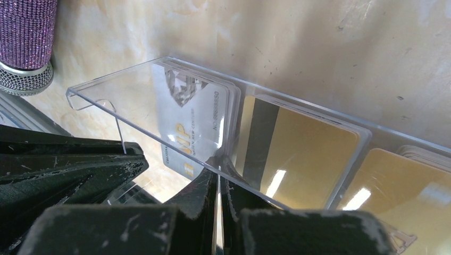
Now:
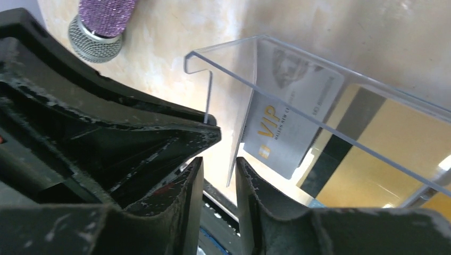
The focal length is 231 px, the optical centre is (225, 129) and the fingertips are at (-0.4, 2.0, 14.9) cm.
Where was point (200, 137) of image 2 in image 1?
[121, 169]
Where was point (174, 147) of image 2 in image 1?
[91, 185]
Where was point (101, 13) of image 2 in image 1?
[13, 46]
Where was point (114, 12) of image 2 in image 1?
[25, 46]
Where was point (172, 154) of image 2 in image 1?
[91, 192]
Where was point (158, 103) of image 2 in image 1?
[64, 143]
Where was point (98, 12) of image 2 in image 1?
[9, 46]
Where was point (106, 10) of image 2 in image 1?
[16, 45]
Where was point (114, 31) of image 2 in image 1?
[34, 63]
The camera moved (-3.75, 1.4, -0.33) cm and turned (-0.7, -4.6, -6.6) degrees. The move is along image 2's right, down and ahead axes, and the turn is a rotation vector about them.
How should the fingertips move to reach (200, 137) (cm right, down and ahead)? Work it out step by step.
Match in image 1: (121, 169)
Lens distortion: small
Without the rotation = (121, 169) rotated by (0.7, 4.6, 6.6) degrees = (139, 154)
Disparity in x = 139 - 200 = -61 px
Pixels from centre = 139 - 225 = -86 px
Depth = (focal length * move right - pixels from centre * move ahead) / disparity = (231 * (-3.75) - (-86) * (-0.33)) / (-61) = (-866.25 - 28.38) / (-61) = -894.63 / (-61) = 14.7 cm
Right of the camera = (x - centre x) * depth / focal length = (200 - 225) * 14.7 / 231 = -1.6 cm
Down from the camera = (y - centre y) * depth / focal length = (137 - 129) * 14.7 / 231 = 0.5 cm
Offset = (right, down, depth) - fingertips = (-1.6, 0.5, 14.7) - (-0.4, 2.0, 14.9) = (-1.2, -1.5, -0.2) cm
Between the fingers? maybe
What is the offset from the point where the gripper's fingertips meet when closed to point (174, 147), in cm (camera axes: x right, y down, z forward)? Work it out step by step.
Match in image 1: (91, 185)
Lens distortion: small
Without the rotation = (91, 185) rotated by (0.7, 4.6, 6.6) degrees = (110, 166)
Disparity in x = 110 - 174 = -64 px
Pixels from centre = 110 - 225 = -115 px
Depth = (focal length * move right - pixels from centre * move ahead) / disparity = (231 * (-3.75) - (-115) * (-0.33)) / (-64) = (-866.25 - 37.95) / (-64) = -904.2 / (-64) = 14.1 cm
Right of the camera = (x - centre x) * depth / focal length = (174 - 225) * 14.1 / 231 = -3.1 cm
Down from the camera = (y - centre y) * depth / focal length = (147 - 129) * 14.1 / 231 = 1.1 cm
Offset = (right, down, depth) - fingertips = (-3.1, 1.1, 14.1) - (-0.4, 2.0, 14.9) = (-2.7, -0.9, -0.8) cm
Between the fingers? maybe
